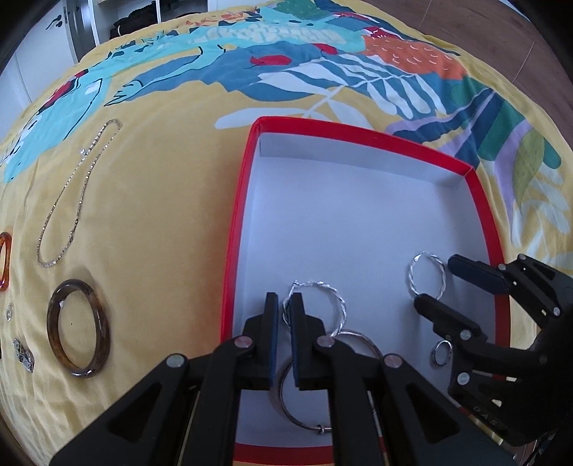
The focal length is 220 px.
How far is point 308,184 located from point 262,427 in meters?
0.17

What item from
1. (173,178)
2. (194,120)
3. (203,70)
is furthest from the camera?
(203,70)

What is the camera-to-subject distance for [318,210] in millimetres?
148

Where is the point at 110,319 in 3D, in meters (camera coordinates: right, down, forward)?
(-0.114, 0.051, 0.106)

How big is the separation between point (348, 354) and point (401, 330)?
0.272 ft

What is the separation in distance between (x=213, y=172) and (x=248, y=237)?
0.06m

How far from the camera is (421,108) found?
0.760ft

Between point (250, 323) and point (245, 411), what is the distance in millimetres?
61

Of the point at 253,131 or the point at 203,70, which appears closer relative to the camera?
the point at 253,131

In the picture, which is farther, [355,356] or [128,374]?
[128,374]

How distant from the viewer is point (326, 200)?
6.00 inches

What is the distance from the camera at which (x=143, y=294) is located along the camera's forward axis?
0.12 metres

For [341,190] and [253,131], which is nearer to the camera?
[253,131]

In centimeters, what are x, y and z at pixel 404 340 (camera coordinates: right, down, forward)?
(8.2, 6.7, 12.2)

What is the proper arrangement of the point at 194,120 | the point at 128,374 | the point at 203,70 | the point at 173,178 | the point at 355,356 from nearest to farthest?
the point at 355,356 → the point at 128,374 → the point at 173,178 → the point at 194,120 → the point at 203,70

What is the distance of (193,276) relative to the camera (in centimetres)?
12.4

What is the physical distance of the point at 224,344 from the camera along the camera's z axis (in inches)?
2.89

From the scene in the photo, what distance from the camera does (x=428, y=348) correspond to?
0.396 ft

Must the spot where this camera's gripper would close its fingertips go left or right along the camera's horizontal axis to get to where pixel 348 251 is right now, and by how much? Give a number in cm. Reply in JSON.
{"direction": "right", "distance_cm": 4.3}

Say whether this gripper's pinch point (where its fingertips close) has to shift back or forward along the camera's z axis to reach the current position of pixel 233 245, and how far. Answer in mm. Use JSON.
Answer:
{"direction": "back", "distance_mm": 26}

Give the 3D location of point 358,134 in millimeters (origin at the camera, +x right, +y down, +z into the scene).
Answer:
(55, -79, 142)

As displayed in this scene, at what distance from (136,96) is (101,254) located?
0.728 ft

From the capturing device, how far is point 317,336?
8.4 cm

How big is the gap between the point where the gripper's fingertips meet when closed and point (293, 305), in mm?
26

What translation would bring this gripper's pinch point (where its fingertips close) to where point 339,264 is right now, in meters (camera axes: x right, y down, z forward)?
(0.035, -0.021, 0.006)

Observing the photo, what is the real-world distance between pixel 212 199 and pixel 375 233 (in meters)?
0.12

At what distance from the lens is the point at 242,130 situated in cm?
17.0
